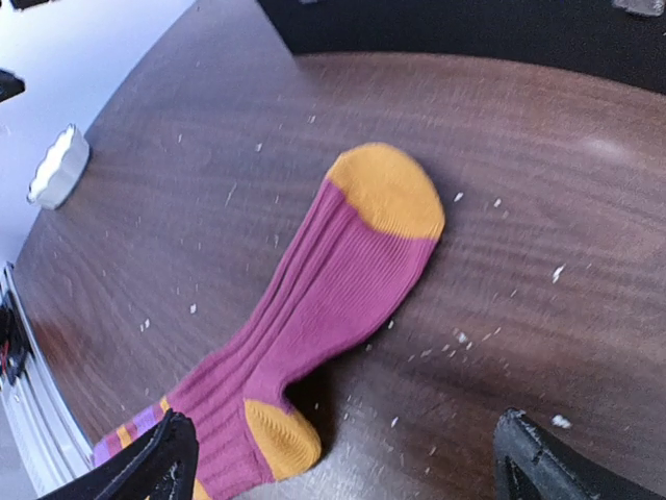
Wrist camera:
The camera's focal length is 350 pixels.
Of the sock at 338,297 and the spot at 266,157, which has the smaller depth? the sock at 338,297
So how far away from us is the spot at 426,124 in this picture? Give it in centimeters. 21.1 cm
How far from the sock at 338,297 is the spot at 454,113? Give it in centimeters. 13.6 cm
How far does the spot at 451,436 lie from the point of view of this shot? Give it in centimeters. 13.6 cm
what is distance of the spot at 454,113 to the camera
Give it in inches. 8.1 in
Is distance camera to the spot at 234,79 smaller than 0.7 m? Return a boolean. true
